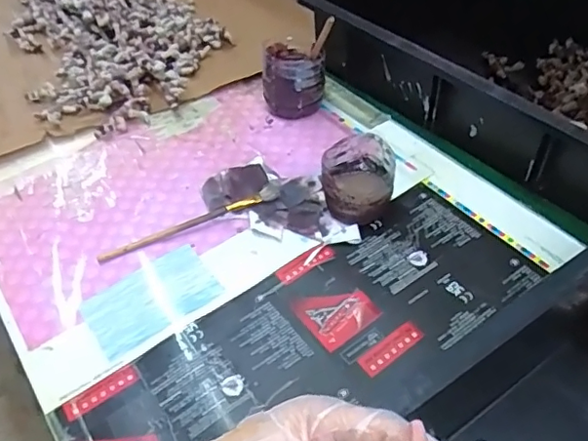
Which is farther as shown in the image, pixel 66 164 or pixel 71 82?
pixel 71 82

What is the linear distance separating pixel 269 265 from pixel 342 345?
0.101 m

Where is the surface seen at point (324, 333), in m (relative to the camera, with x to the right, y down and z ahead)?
(0.024, 0.091, 0.438)

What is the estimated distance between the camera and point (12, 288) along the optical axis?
479 millimetres

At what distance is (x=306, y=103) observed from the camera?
61.5 cm

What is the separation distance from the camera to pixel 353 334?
435 mm

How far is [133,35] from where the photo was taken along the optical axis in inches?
28.56

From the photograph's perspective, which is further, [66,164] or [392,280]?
[66,164]

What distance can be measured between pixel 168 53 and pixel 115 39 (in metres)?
0.081

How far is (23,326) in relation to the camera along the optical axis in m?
0.454

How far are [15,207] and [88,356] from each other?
209mm

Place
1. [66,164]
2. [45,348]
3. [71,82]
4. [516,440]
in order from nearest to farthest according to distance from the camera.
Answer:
[516,440], [45,348], [66,164], [71,82]

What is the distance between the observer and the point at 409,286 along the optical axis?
461 millimetres

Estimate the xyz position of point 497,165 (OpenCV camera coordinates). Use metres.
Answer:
(0.209, -0.056, 0.559)

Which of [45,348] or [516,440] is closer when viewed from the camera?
[516,440]

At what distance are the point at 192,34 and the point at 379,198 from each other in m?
0.397

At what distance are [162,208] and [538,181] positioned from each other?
0.371 meters

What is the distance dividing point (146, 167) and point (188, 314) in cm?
19.7

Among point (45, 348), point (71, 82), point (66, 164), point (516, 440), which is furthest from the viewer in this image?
point (71, 82)

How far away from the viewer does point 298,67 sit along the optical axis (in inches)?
22.81

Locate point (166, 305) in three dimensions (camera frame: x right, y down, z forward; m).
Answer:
(-0.108, 0.072, 0.460)

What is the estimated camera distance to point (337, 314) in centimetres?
44.7

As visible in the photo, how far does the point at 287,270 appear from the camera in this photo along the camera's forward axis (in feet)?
1.569
